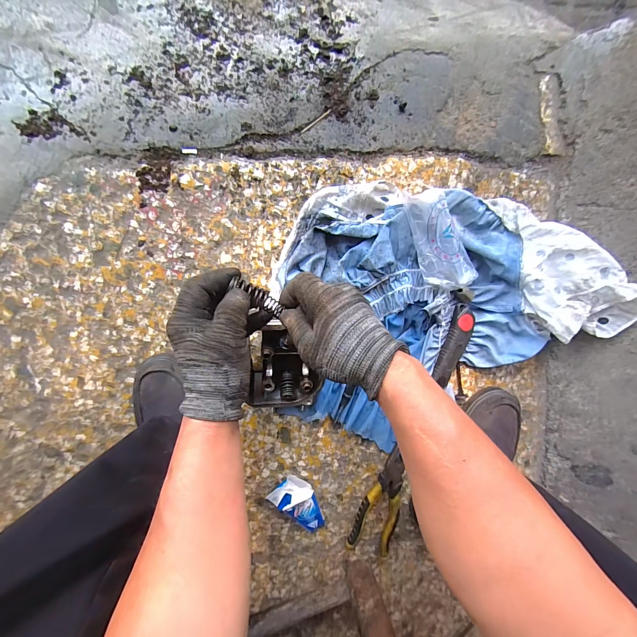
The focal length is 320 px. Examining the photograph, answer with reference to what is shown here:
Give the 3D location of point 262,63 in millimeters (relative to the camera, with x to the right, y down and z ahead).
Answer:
(-81, -370, 465)

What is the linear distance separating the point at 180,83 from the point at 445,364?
561 mm

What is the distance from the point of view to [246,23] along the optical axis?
47.5 cm

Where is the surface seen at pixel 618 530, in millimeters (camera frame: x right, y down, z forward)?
(483, 342, 516)

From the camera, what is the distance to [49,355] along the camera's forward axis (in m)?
0.468

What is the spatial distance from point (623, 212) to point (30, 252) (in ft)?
2.773

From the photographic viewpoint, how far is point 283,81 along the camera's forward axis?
0.463 m

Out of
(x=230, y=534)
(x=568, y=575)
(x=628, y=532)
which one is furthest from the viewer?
(x=628, y=532)

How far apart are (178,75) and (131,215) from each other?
0.208 metres

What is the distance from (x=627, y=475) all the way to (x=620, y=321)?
9.59 inches

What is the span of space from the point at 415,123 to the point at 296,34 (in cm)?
22.3

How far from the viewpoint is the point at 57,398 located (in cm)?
47.5

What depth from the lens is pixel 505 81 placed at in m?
0.486

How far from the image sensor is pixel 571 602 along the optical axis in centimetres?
19.3

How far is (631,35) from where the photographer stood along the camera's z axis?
0.438 meters

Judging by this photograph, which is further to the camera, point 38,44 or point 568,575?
point 38,44

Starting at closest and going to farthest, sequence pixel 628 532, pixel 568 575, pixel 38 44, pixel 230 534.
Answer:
1. pixel 568 575
2. pixel 230 534
3. pixel 38 44
4. pixel 628 532

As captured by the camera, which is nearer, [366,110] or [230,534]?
[230,534]

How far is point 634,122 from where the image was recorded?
446 millimetres

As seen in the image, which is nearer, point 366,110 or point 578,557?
point 578,557

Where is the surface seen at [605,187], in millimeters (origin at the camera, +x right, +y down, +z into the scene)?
(417, -190, 467)

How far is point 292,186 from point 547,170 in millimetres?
396

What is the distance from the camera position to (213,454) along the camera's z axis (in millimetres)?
262
